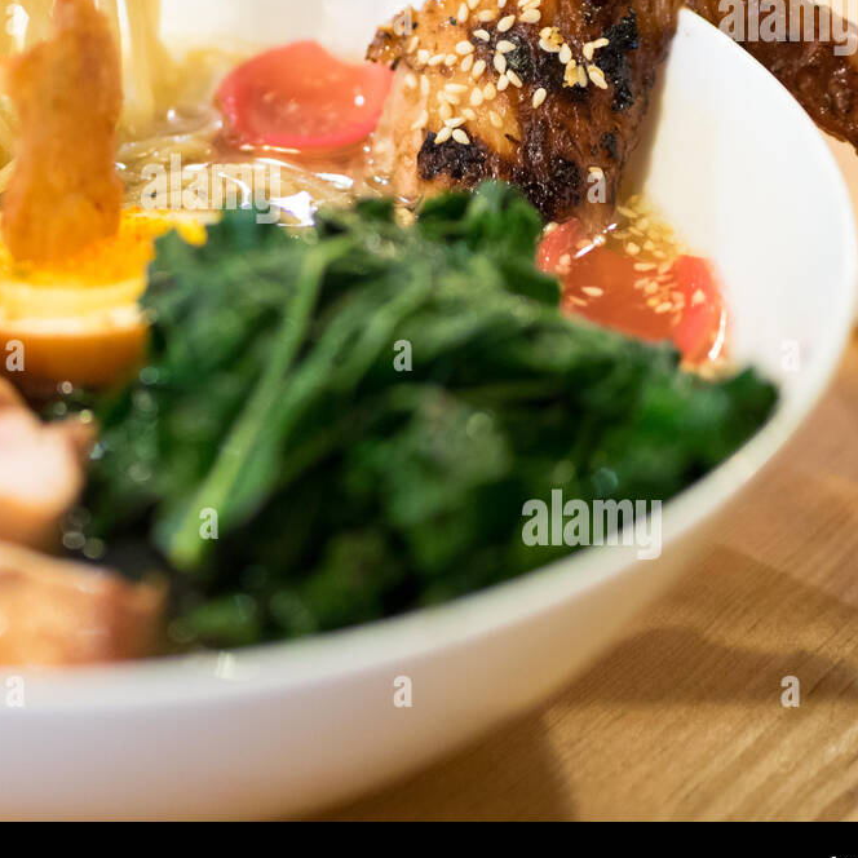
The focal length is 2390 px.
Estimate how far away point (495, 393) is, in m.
0.29
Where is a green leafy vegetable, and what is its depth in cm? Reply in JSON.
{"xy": [379, 414], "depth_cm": 28.6}
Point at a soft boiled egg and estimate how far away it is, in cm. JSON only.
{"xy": [41, 305], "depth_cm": 33.7}
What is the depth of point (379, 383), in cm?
28.9
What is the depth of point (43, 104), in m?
0.34
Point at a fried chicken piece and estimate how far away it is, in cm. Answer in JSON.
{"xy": [611, 26], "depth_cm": 38.0}
